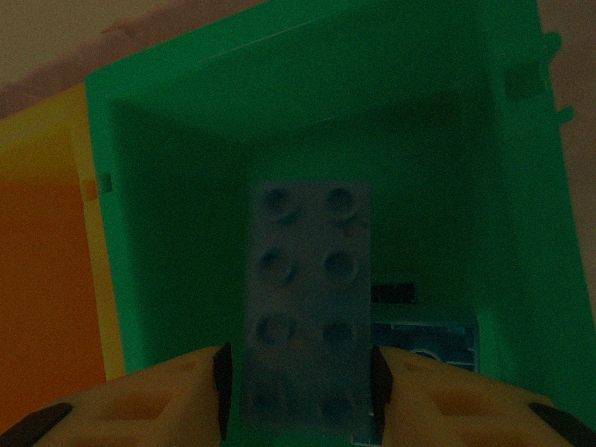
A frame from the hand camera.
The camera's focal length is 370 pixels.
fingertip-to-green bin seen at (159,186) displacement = Left by 4.8cm / up by 3.0cm / forward by 5.1cm
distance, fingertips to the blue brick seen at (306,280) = 2.3cm
